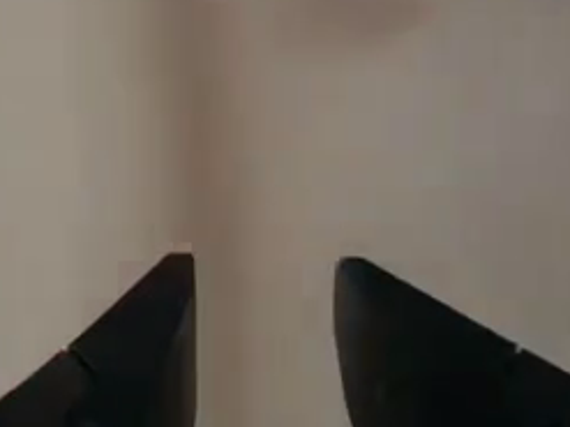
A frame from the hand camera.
Input: Please tell me the depth of the point at (518, 220) as seen from the camera. (in millimetres)
Output: 248 mm
Input: How much distance separates the camera from the point at (261, 45)? (in millimetres)
Output: 269 mm
Input: Report the depth value at the point at (241, 257). (in millimetres)
Output: 271 mm
Input: If I drew a straight line from the point at (261, 45) to the point at (241, 257), how long would it be? (in millimetres)
Output: 77 mm
Input: From the camera's point of view, is the point at (63, 111) more than 100 mm away? Return a boolean.
Output: true
